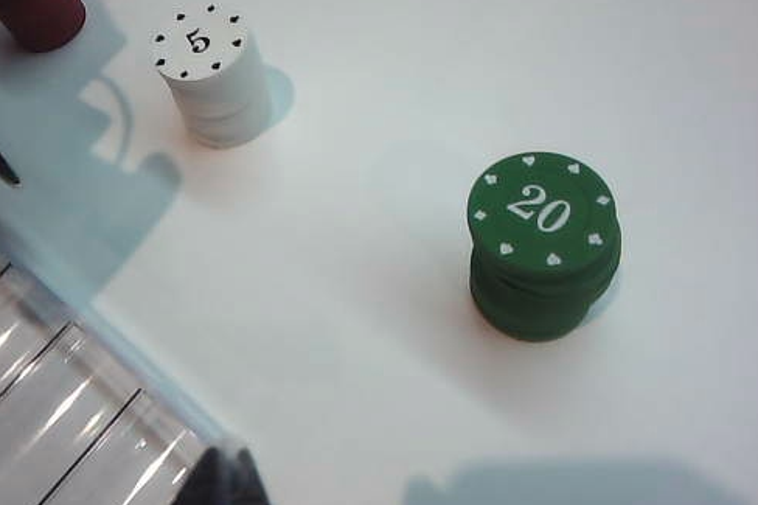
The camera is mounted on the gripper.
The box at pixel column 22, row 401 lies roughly 19.3cm from the fingertips.
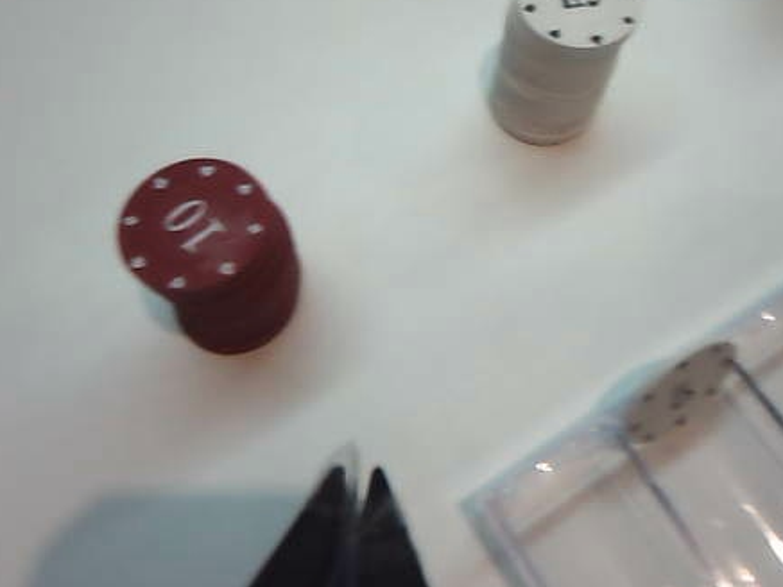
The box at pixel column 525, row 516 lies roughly 14.5cm from the fingertips.
